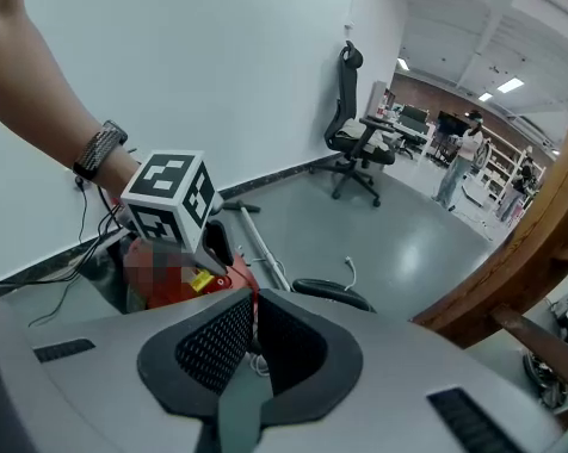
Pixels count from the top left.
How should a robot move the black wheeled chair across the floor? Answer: Push it gently on its wheels
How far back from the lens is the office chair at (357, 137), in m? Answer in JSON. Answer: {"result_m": 1.178}
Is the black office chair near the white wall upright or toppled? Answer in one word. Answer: Upright
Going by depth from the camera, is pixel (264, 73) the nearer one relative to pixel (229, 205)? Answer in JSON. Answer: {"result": true}
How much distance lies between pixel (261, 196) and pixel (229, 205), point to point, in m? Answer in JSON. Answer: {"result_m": 0.266}
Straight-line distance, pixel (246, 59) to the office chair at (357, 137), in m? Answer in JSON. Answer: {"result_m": 0.910}
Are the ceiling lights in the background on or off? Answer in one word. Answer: On
